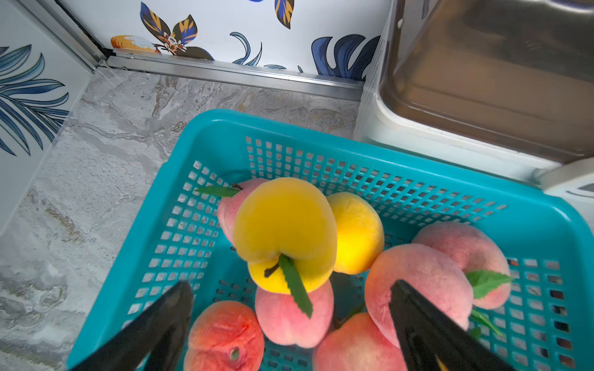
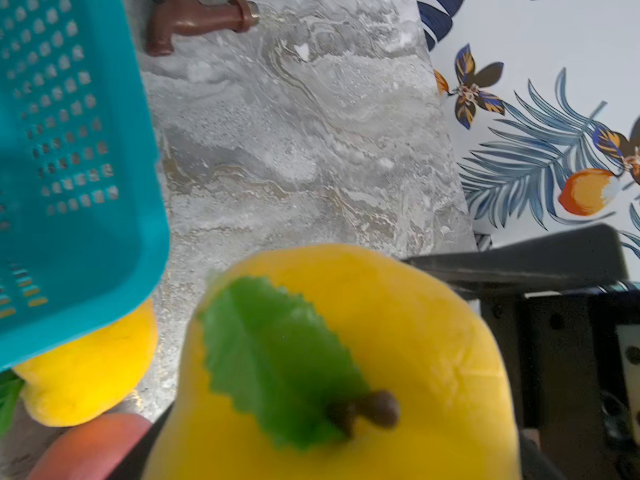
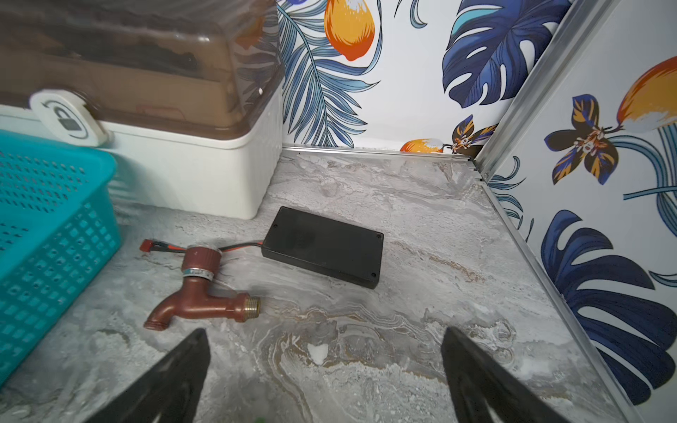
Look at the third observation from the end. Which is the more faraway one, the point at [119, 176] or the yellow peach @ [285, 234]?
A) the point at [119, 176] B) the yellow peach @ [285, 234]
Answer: A
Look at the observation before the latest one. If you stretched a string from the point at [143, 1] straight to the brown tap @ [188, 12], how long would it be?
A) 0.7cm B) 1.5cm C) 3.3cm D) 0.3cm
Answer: C
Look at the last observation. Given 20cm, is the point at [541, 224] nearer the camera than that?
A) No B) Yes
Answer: A
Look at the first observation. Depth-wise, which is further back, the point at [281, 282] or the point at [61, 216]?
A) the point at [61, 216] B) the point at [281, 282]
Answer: A
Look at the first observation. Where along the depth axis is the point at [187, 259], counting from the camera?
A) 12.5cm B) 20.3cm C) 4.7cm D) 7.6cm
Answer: B
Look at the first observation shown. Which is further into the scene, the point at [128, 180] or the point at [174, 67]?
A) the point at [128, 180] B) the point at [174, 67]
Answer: B
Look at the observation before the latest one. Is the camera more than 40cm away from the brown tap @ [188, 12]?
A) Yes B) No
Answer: B
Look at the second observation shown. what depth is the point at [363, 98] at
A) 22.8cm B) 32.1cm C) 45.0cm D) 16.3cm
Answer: C
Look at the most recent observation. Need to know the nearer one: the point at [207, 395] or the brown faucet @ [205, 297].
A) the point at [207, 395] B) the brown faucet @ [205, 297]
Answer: A
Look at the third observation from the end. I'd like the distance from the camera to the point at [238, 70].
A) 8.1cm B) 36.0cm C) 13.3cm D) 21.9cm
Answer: B
